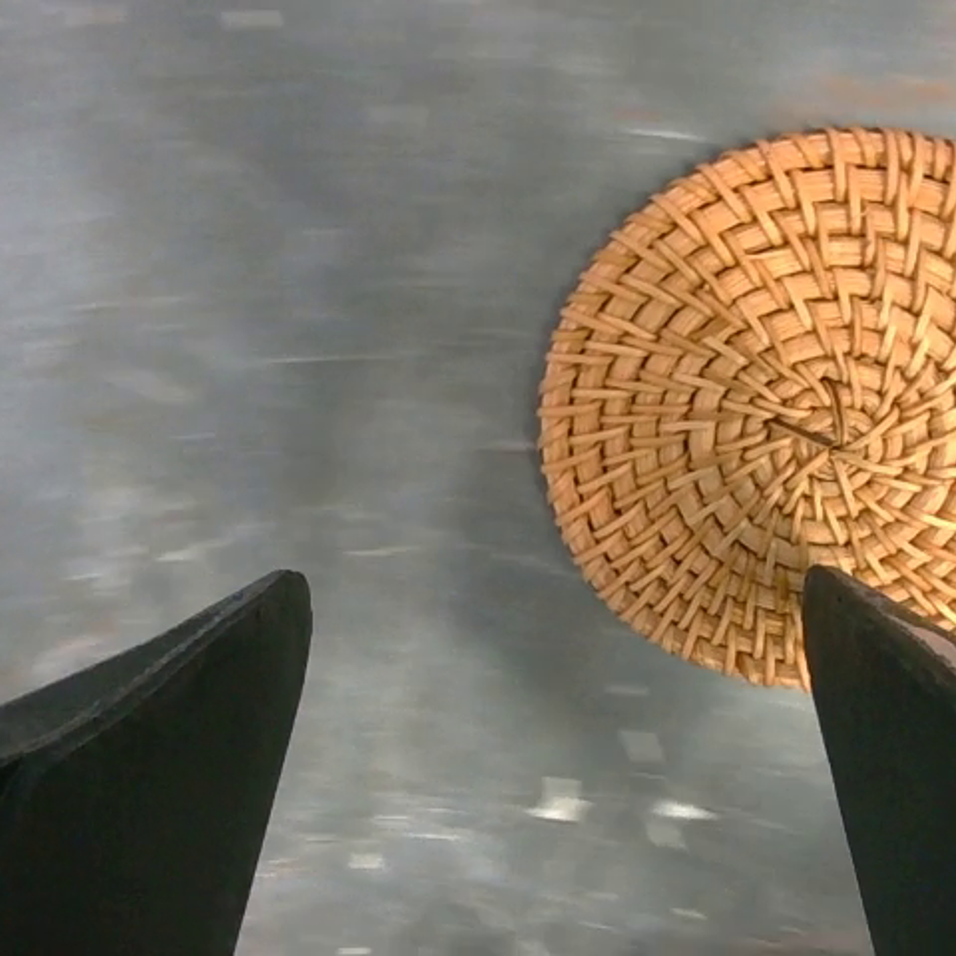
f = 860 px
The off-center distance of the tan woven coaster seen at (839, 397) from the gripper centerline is 0.047 m to the right.
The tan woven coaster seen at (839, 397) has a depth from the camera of 0.141 m.
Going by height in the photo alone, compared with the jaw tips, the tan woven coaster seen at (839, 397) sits higher.
